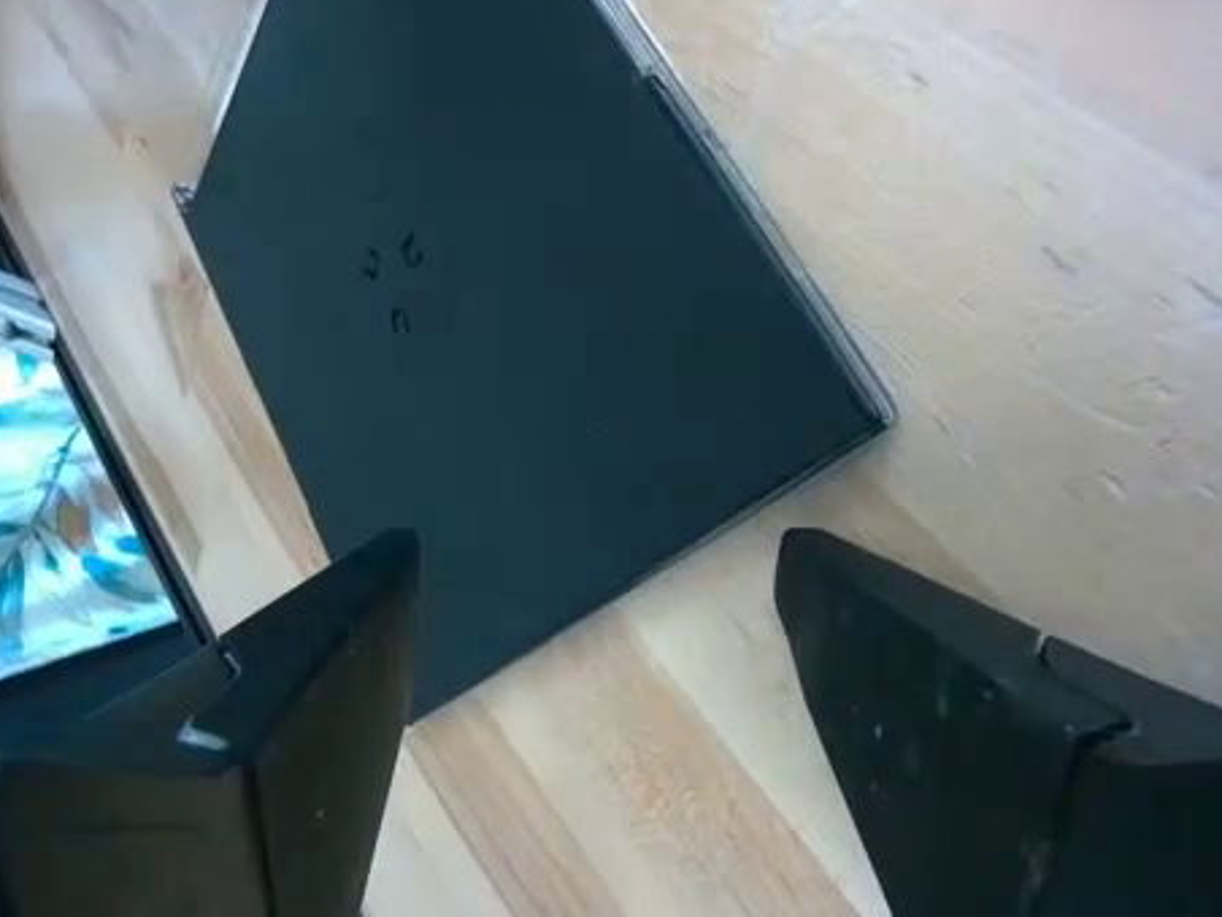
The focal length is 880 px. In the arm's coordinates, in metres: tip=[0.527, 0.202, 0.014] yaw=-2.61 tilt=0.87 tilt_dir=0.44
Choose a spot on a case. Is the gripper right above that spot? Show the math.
Case: pixel (493, 325)
Where the gripper would land: (698, 549)
Gap right in the image ≈ -0.040 m
Gap up in the image ≈ 0.025 m
Image right, in the arm's axes = (cos(yaw), sin(yaw)) = (cos(-2.61), sin(-2.61)) = (-0.862, -0.507)
Image up, in the arm's axes = (-sin(yaw), cos(yaw)) = (0.507, -0.862)
Move = gap right × image right + gap up × image up = -0.040 × (-0.862, -0.507) + 0.025 × (0.507, -0.862) = (0.047, -0.001) m
Target = tip + move = (0.527, 0.202) + (0.047, -0.001) = (0.574, 0.201) m
Length of the move = √(0.047² + (-0.001)²) = 0.047 m
Lined up (within 0.02 m)? 0.047 ≥ 0.02, so no
